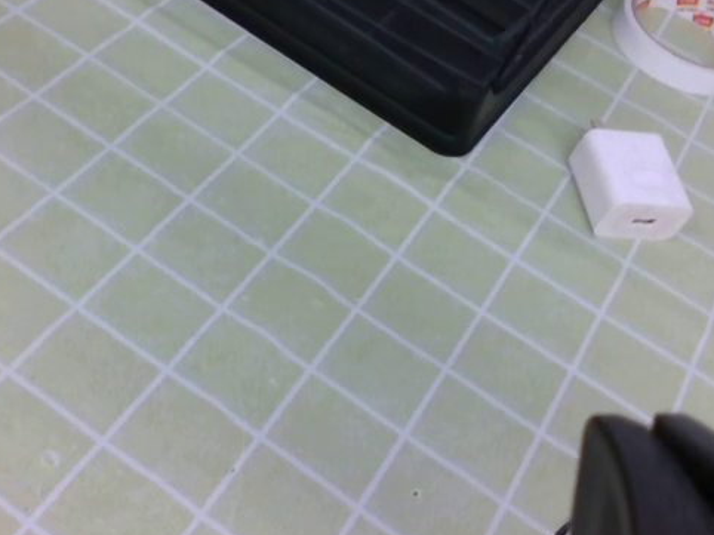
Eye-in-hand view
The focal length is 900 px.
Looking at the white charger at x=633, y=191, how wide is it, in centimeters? 5.0cm
